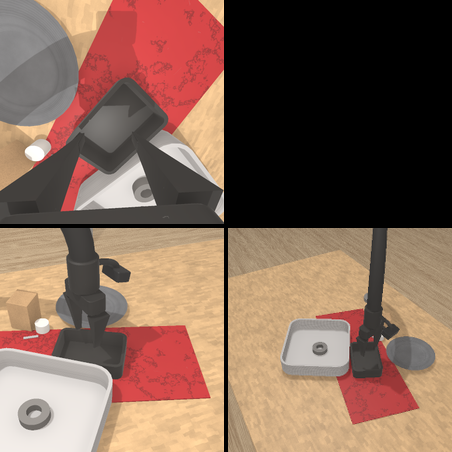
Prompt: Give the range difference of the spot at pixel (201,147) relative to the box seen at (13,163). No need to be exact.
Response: Around 7 cm.

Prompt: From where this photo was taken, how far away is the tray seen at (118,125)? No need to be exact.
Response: Around 21 cm.

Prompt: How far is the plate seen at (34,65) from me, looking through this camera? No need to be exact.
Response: Around 17 cm.

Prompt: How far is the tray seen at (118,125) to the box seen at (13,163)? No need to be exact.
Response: Around 21 cm.

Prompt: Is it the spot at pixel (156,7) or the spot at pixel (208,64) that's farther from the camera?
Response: The spot at pixel (208,64).

